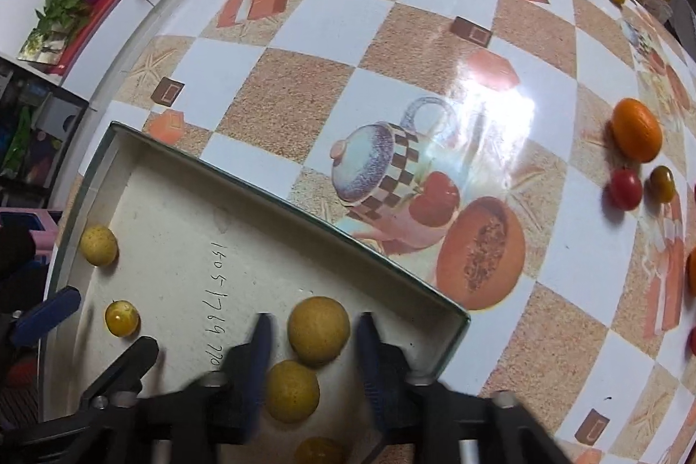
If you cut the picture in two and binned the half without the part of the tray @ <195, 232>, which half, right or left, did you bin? right
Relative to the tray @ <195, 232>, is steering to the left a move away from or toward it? toward
